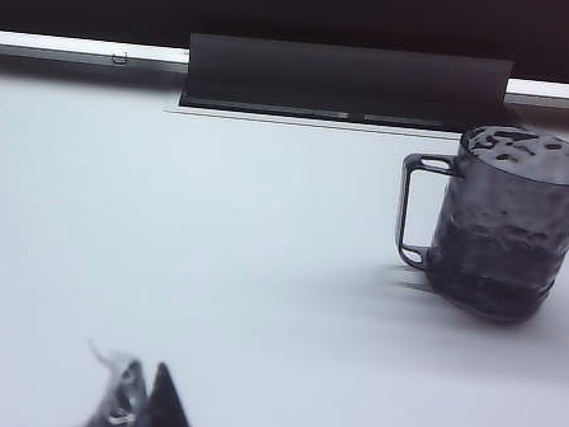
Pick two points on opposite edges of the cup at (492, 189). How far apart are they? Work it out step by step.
Actual size ≈ 12.1 cm
Edge pixels: (445, 296), (521, 128)
Size in pixels = √((521 - 445)² + (296 - 128)²) = 184 px
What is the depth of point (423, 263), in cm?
38.8
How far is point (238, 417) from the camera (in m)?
0.283
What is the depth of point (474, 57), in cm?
65.0
